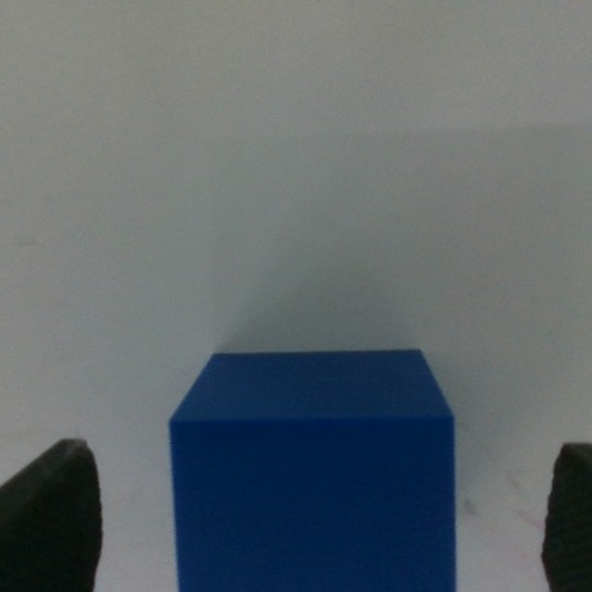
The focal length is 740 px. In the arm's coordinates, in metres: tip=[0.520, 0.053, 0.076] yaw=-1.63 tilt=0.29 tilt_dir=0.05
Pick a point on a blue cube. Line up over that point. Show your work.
Blue cube: at (313, 433)
Spot straight below the gripper: (317, 475)
Error right in the image ≈ 0.000 m
Error up in the image ≈ 0.008 m
Image right, in the arm's axes = (cos(yaw), sin(yaw)) = (cos(-1.63), sin(-1.63)) = (-0.059, -0.998)
Image up, in the arm's axes = (-sin(yaw), cos(yaw)) = (0.998, -0.059)
Move = error right × image right + error up × image up = 0.000 × (-0.059, -0.998) + 0.008 × (0.998, -0.059) = (0.008, 0.000) m
New position = tip + move = (0.520, 0.053) + (0.008, 0.000) = (0.528, 0.053) m
Distance to move = √(0.008² + 0.000²) = 0.008 m
Lined up to begin with (within 0.02 m)? 0.008 < 0.02, so yes
